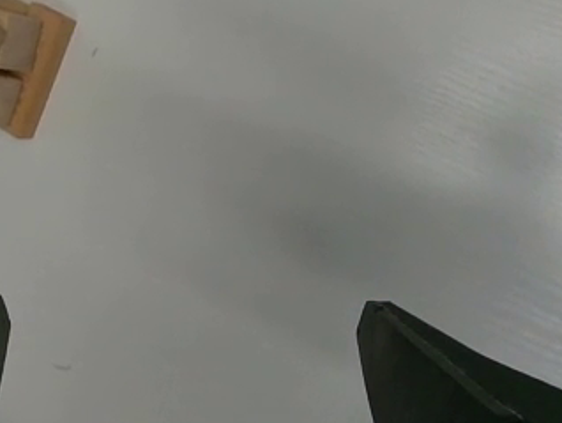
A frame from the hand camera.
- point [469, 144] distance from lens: 13.0 inches.
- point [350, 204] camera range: 13.7 inches.
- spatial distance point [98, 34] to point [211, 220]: 4.8 inches.
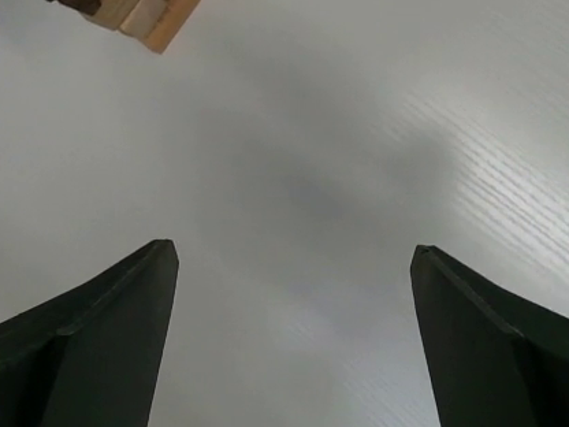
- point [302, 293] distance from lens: 14.5 inches.
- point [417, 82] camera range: 13.1 inches.
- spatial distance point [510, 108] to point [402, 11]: 3.6 inches.
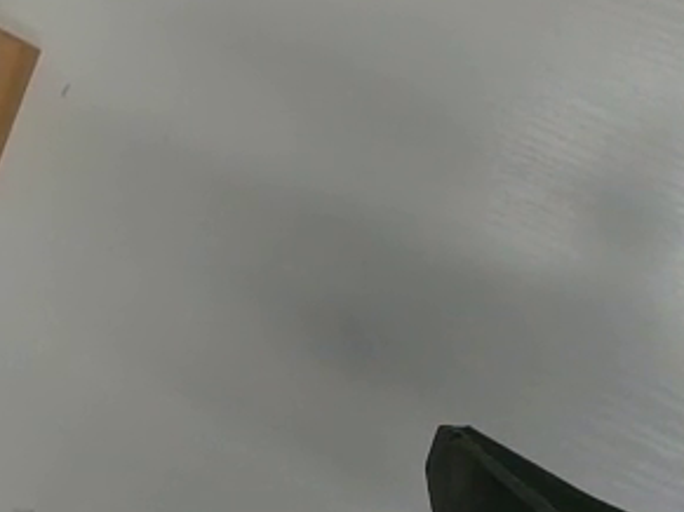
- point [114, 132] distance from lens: 14.8 inches.
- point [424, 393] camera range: 13.7 inches.
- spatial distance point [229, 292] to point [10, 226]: 4.2 inches.
